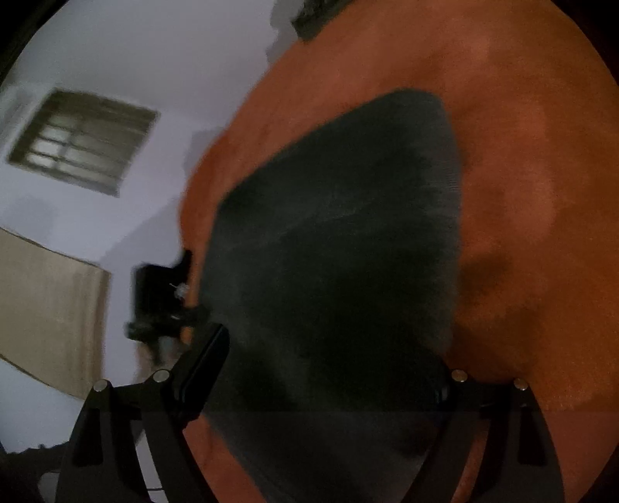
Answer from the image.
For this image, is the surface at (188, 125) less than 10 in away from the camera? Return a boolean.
false
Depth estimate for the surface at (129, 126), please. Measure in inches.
roughly 27.9 in
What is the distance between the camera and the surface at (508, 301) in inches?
roughly 2.6 in
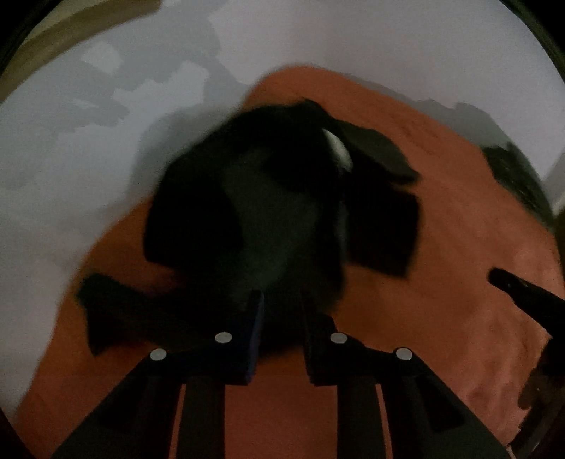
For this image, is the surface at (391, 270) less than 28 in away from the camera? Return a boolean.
true
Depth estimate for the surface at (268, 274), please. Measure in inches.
roughly 8.9 in
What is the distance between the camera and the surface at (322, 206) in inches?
roughly 10.0 in
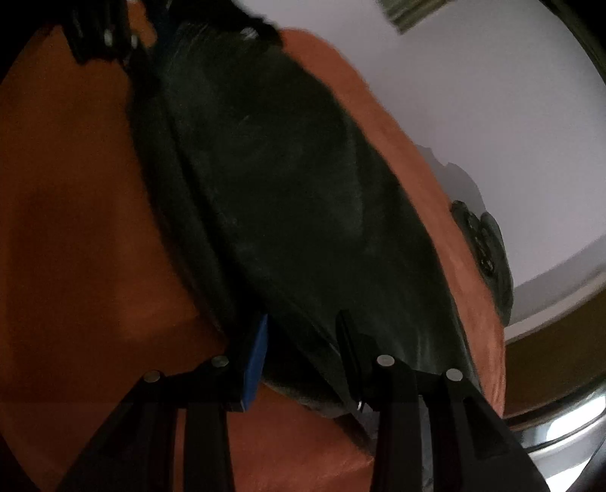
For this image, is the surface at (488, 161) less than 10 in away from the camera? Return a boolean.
false
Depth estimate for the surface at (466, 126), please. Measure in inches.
roughly 32.5 in
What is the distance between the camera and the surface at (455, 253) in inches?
roughly 21.1 in
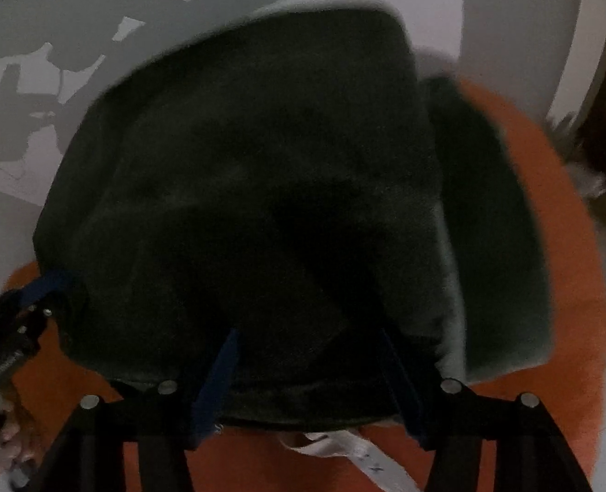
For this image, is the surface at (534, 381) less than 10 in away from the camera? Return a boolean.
true
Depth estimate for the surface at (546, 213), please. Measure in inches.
roughly 7.4 in
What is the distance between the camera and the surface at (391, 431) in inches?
roughly 6.4 in
